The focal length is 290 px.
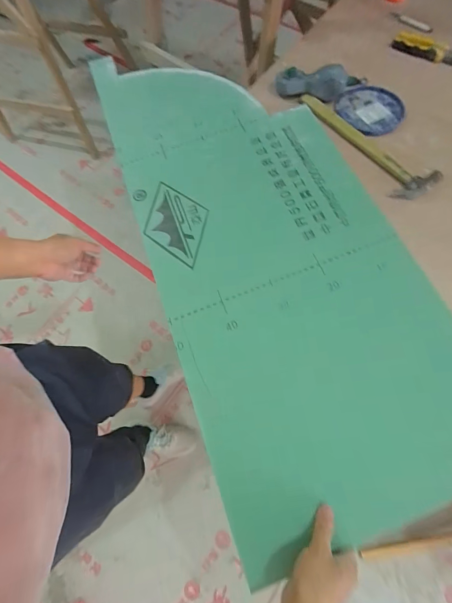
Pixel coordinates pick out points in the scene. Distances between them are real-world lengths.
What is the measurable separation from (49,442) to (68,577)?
1133 millimetres

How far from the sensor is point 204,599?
1.023m

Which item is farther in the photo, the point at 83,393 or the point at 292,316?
the point at 83,393

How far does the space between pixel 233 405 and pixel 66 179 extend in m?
1.588

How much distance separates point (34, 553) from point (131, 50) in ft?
7.519

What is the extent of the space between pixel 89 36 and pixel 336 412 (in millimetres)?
2325

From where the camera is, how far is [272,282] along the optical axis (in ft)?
1.806

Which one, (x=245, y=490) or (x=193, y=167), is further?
(x=193, y=167)

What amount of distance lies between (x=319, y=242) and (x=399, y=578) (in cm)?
111.1

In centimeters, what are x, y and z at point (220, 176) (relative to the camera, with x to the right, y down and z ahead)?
(-1.2, -28.3, 63.9)

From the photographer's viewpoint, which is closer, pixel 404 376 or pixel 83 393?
pixel 404 376

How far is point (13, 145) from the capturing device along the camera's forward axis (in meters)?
1.659

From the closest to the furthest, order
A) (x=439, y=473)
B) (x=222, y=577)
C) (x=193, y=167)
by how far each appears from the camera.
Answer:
1. (x=439, y=473)
2. (x=193, y=167)
3. (x=222, y=577)

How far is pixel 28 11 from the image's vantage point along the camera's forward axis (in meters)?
1.028

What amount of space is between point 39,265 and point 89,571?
3.870 feet

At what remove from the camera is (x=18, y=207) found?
158.4 cm

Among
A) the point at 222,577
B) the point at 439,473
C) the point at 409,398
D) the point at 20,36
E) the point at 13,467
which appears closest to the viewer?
the point at 13,467

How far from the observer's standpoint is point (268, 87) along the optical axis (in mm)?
716

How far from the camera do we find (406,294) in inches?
20.88

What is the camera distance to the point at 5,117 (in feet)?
5.641

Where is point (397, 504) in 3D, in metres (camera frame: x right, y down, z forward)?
(0.252, 0.295, 0.442)

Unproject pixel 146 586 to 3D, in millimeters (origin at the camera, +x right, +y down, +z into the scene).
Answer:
(-270, 976, 1072)

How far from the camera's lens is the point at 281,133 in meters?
0.669
